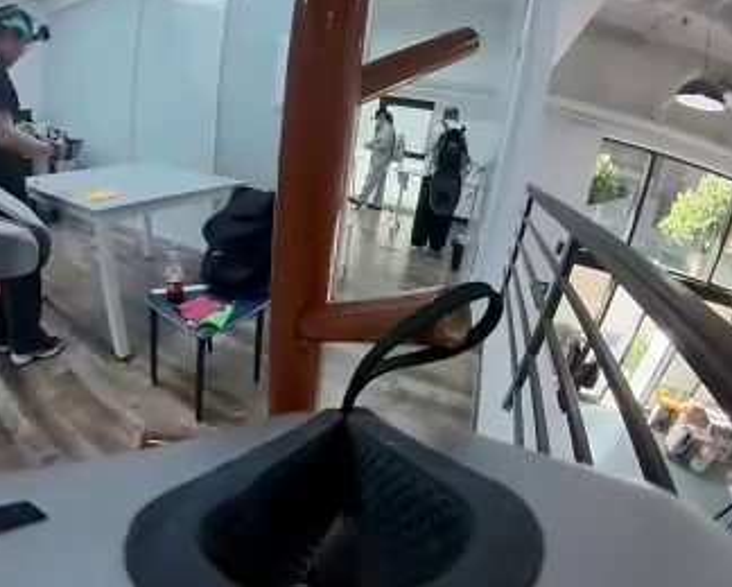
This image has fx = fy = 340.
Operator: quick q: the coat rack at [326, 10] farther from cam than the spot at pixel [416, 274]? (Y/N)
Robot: N
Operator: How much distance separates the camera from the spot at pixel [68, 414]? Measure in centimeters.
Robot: 113.5 cm
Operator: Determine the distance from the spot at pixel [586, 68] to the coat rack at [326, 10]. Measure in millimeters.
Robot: 4907 mm
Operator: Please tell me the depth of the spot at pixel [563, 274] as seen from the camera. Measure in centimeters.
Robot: 121.0 cm
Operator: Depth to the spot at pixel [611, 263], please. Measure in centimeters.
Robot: 80.5 cm
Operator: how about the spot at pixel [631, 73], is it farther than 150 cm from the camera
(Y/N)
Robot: Y
